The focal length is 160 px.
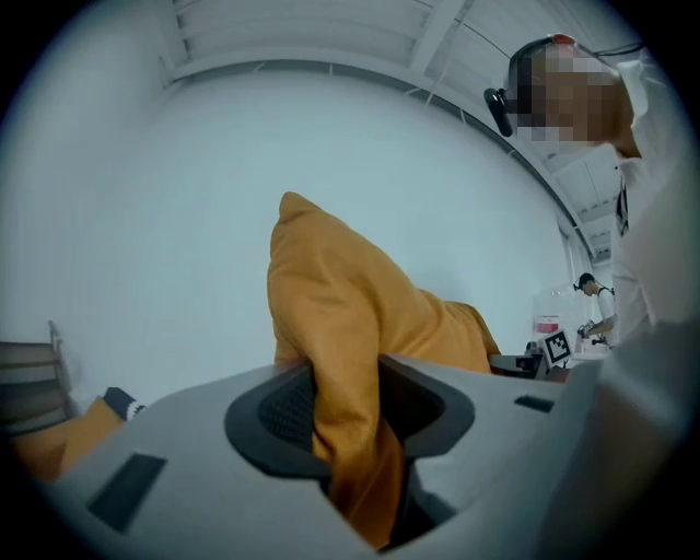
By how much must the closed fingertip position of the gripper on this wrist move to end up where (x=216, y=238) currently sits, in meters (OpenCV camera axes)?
(-0.430, -0.168, 0.335)

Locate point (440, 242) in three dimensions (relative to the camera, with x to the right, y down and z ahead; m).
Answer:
(0.364, -0.127, 0.593)

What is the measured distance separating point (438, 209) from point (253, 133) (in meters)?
0.87

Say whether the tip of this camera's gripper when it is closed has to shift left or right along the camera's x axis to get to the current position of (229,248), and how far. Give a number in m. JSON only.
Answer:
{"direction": "left", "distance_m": 0.375}

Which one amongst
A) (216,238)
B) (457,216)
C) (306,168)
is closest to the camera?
(216,238)

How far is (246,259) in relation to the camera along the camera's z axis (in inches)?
17.89

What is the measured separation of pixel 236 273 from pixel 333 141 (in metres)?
0.65

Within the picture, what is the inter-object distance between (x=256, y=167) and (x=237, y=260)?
36.4 centimetres

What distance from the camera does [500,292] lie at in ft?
2.03

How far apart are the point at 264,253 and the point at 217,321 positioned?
25.1cm

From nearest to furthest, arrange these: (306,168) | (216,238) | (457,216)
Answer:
(216,238) < (306,168) < (457,216)

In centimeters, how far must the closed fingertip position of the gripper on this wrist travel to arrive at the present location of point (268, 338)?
41.5

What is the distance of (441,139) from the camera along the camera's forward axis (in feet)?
2.50

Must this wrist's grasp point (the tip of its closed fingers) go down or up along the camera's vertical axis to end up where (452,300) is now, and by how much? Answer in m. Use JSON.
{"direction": "down", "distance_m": 0.043}

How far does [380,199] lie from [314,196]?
23.8 cm

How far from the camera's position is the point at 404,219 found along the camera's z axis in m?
0.58

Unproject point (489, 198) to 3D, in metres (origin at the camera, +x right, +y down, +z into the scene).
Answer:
(0.827, -0.444, 0.737)

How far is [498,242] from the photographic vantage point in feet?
2.22

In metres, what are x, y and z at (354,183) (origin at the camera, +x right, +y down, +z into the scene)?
(0.028, -0.341, 0.570)

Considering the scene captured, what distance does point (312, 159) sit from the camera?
0.56 metres

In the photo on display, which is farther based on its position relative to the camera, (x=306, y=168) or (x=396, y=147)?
(x=396, y=147)

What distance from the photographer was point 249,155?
0.52 m

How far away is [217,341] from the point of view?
396 mm

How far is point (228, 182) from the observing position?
48.2 centimetres

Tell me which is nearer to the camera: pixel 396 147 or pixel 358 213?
pixel 358 213

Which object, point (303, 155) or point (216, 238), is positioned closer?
point (216, 238)

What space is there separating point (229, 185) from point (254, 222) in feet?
0.66
